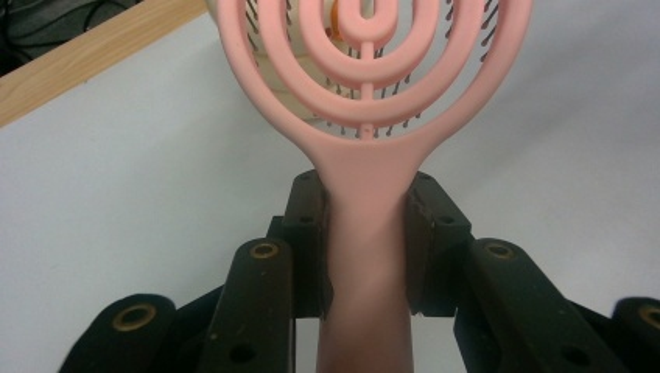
Is the spot at (x=600, y=135) nearer to the camera than the handle near (x=366, y=233), or the other way round? -> The handle near (x=366, y=233)
Give me the depth of the spot at (x=58, y=209). Roughly is fine. -> About 10 in
Is the spot at (x=523, y=224) nearer the camera than the spot at (x=271, y=28) is? (yes/no) -> No
How far is the spot at (x=322, y=151) from where the picture was taken? Roughly is fine. -> About 3 in
Identify the one closer to the camera: the spot at (x=330, y=191) or the spot at (x=600, y=125). -> The spot at (x=330, y=191)
Can you measure the spot at (x=523, y=224) to the spot at (x=330, y=191)? Roughly is fine. -> About 7 in
Distance from the handle near (x=366, y=233) to the spot at (x=600, y=135)? Roughly is fine. -> About 10 in
